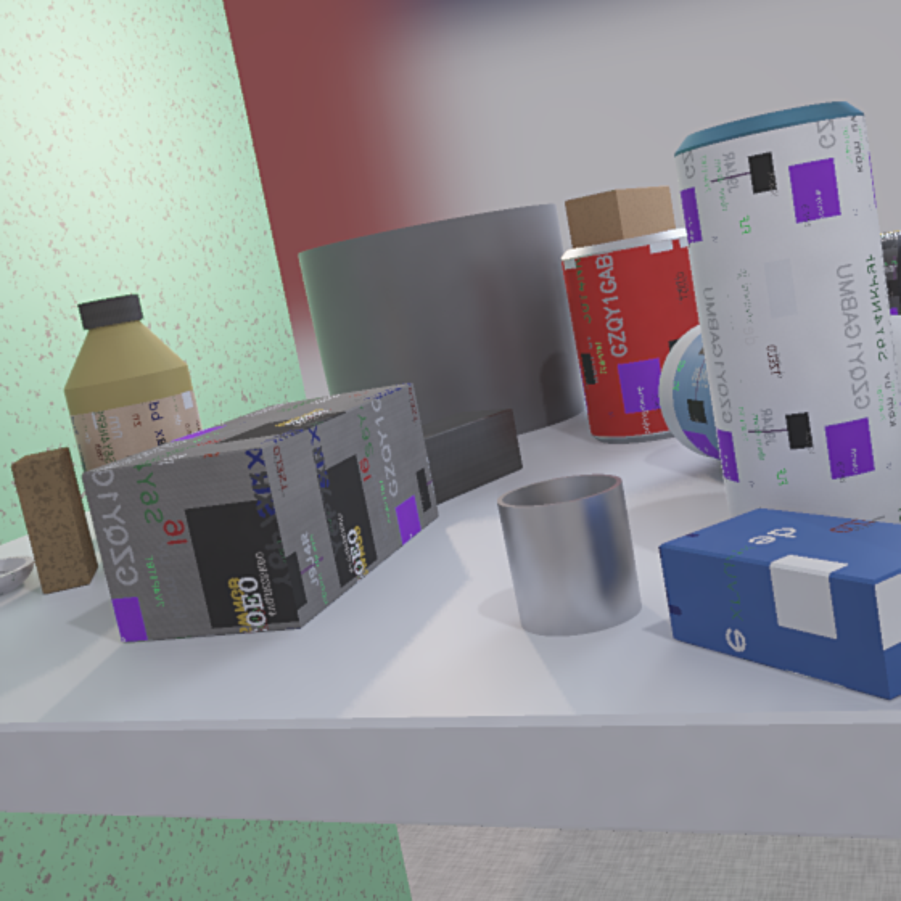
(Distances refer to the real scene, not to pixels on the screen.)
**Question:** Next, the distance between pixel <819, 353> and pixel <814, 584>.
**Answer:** ~79 mm

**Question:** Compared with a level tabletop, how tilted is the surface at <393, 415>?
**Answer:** ~90 degrees

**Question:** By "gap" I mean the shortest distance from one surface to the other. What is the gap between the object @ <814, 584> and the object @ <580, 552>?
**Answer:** ~24 mm

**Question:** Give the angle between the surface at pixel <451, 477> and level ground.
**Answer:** ~90 degrees

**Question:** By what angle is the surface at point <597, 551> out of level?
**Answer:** ~90 degrees

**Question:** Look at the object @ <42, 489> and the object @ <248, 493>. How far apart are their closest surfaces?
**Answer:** ~81 mm

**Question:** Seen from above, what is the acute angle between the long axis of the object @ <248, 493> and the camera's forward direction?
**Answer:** ~20 degrees

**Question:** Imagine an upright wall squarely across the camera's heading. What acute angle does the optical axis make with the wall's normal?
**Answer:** ~9 degrees

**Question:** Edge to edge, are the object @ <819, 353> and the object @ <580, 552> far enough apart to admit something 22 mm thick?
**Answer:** yes

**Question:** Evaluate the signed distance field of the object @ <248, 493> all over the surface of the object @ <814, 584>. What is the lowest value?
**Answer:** ~136 mm

